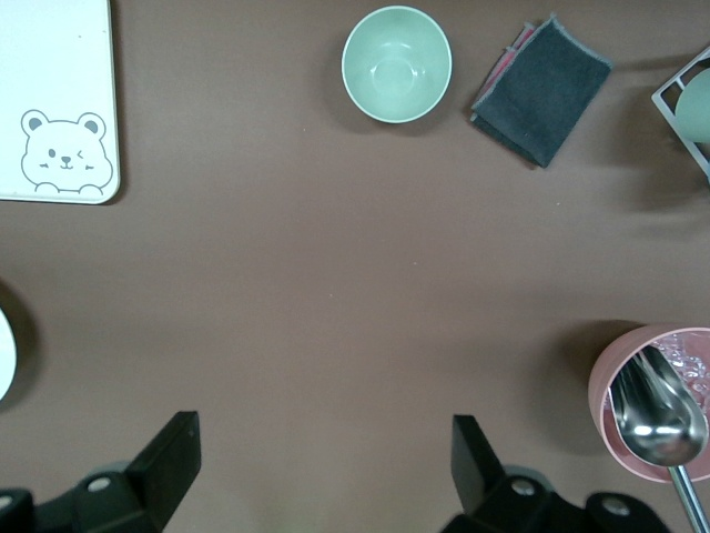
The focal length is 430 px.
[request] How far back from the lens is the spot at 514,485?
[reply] 0.104m.
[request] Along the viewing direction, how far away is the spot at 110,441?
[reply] 0.608m.
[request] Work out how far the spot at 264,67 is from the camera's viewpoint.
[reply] 0.515m.
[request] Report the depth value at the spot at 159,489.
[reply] 0.119m.
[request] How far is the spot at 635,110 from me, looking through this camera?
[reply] 0.519m.
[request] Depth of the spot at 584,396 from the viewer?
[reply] 0.587m.
